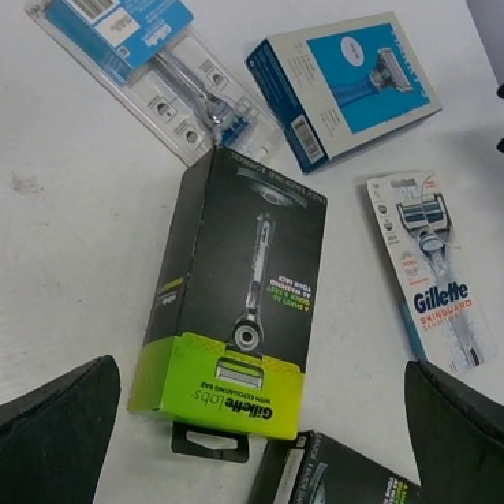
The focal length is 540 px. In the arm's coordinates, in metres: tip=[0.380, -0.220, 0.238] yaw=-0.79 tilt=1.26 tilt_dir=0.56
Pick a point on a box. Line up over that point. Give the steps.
Box: pixel (346, 82)
Spot straight below the gripper: (71, 424)
Error right in the image ≈ 0.186 m
Error up in the image ≈ 0.307 m
Image right, in the arm's axes = (cos(yaw), sin(yaw)) = (cos(-0.79), sin(-0.79)) = (0.704, -0.710)
Image up, in the arm's axes = (-sin(yaw), cos(yaw)) = (0.710, 0.704)
Move = error right × image right + error up × image up = 0.186 × (0.704, -0.710) + 0.307 × (0.710, 0.704) = (0.349, 0.084) m
Goal = tip + move = (0.380, -0.220) + (0.349, 0.084) = (0.729, -0.136) m
Distance to move = √(0.349² + 0.084²) = 0.359 m
Already lined up (within 0.02 m)? 0.359 ≥ 0.02, so no
